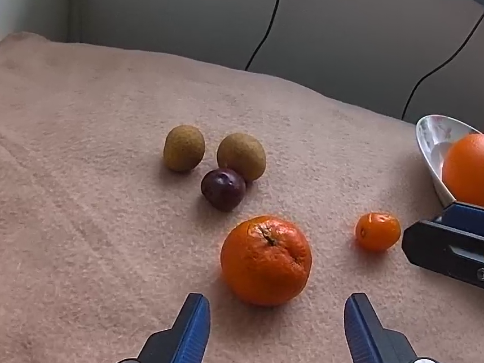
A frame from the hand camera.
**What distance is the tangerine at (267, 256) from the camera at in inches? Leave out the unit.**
5.6

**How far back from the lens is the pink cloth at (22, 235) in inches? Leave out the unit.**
5.2

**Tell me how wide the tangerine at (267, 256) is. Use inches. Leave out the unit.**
1.6

